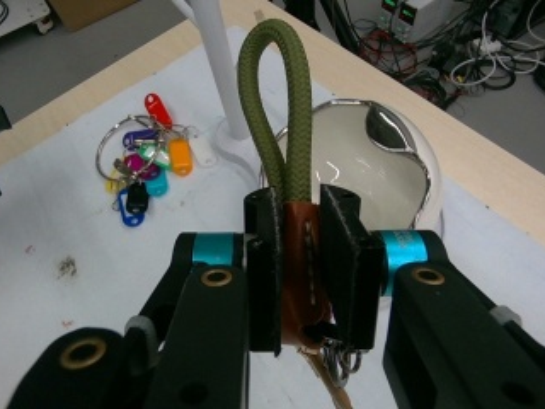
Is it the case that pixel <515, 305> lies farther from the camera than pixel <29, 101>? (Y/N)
N
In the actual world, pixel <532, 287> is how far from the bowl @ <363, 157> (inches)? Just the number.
6.8
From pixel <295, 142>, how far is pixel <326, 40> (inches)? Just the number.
17.9
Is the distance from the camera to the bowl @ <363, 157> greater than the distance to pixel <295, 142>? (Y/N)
Y
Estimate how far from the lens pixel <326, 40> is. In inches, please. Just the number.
19.7
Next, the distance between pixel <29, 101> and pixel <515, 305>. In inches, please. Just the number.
67.8
